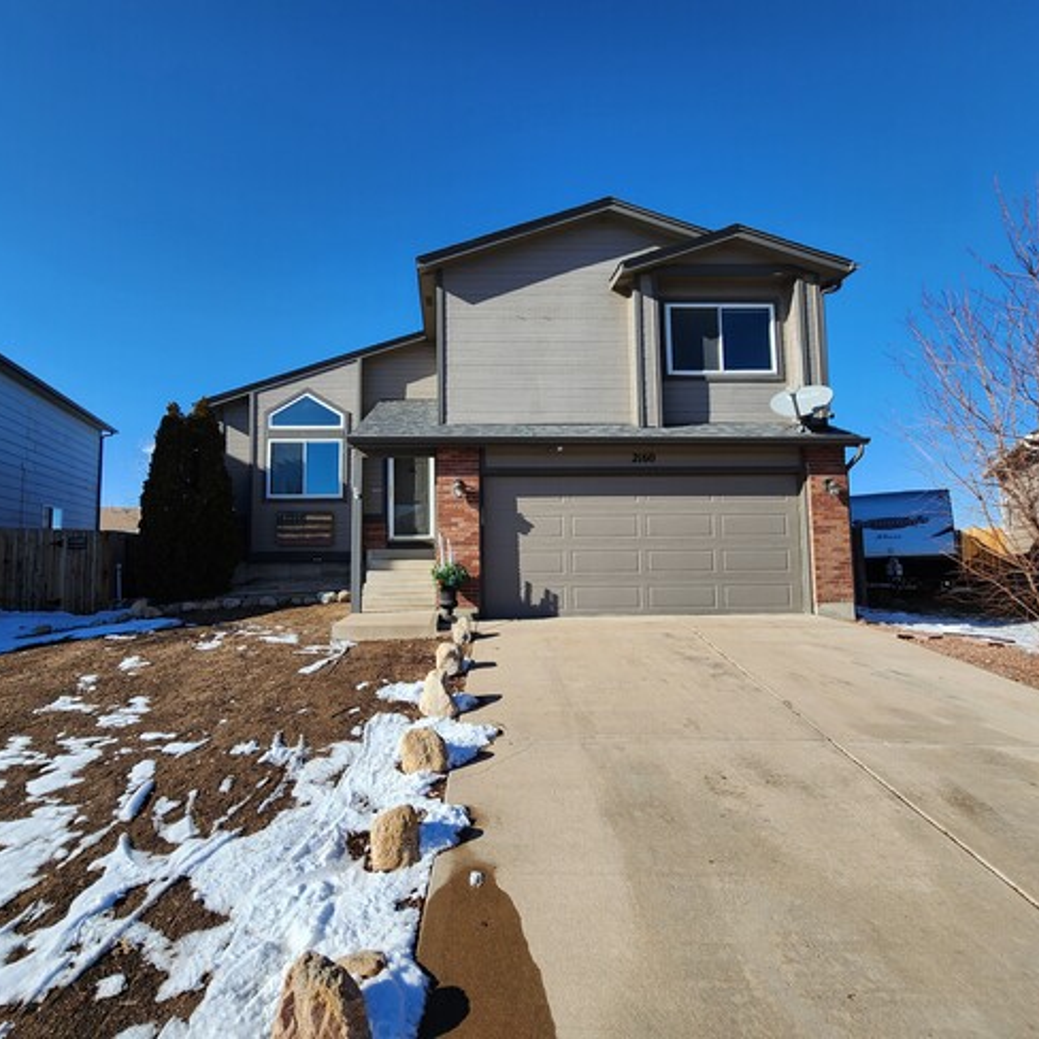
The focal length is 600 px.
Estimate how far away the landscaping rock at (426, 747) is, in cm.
375.1
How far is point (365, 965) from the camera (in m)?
2.072
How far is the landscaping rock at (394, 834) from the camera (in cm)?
278.1
